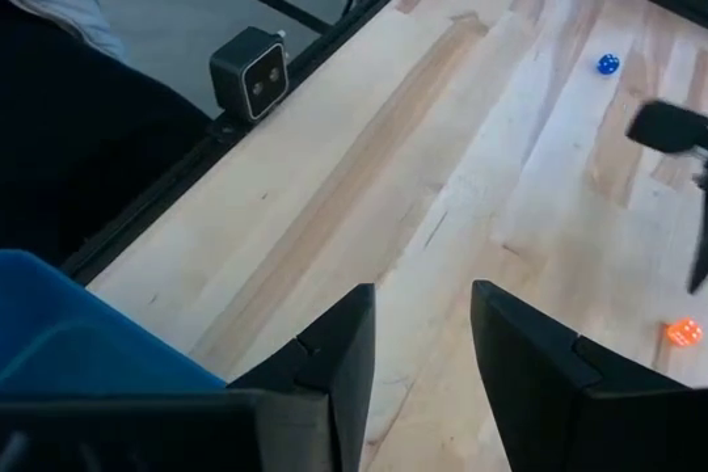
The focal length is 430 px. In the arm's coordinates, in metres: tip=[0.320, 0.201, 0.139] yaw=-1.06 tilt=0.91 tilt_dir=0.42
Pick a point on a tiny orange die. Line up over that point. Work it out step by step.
Tiny orange die: pixel (682, 332)
Spot straight below the gripper: (377, 406)
Error right in the picture ≈ 0.209 m
Error up in the picture ≈ 0.052 m
Picture right, in the arm's axes = (cos(yaw), sin(yaw)) = (cos(-1.06), sin(-1.06)) = (0.489, -0.872)
Picture up, in the arm's axes = (-sin(yaw), cos(yaw)) = (0.872, 0.489)
Move = error right · picture right + error up · picture up = 0.209 · (0.489, -0.872) + 0.052 · (0.872, 0.489) = (0.148, -0.157) m
New position = tip + move = (0.320, 0.201) + (0.148, -0.157) = (0.468, 0.044) m
Length of the move = √(0.148² + (-0.157)²) = 0.216 m
Lined up before the move (within 0.02 m)? 0.216 ≥ 0.02, so no
